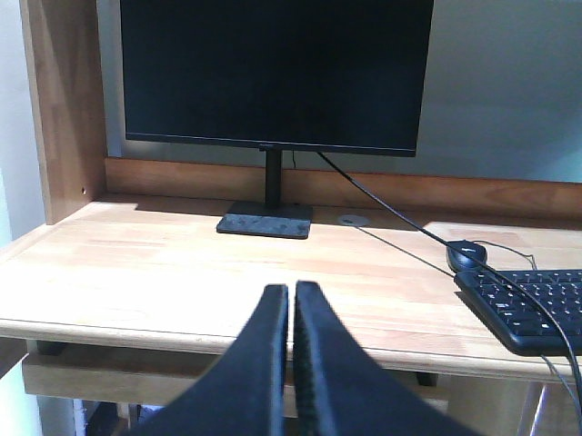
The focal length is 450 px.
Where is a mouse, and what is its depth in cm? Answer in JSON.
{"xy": [466, 255], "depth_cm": 68.0}
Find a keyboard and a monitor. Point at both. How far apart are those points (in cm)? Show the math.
Keyboard: pixel (534, 312), depth ~ 55.7 cm
Monitor: pixel (274, 74), depth ~ 80.0 cm
Gap across the image ~ 49.0 cm
Depth gap = 80.0 - 55.7 = 24.3 cm
Straight-line distance = sqrt(gap across the image**2 + depth gap**2) = sqrt(49.0**2 + 24.3**2) = 54.7 cm
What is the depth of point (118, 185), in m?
1.022
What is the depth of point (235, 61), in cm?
79.6
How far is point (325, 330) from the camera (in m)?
0.091
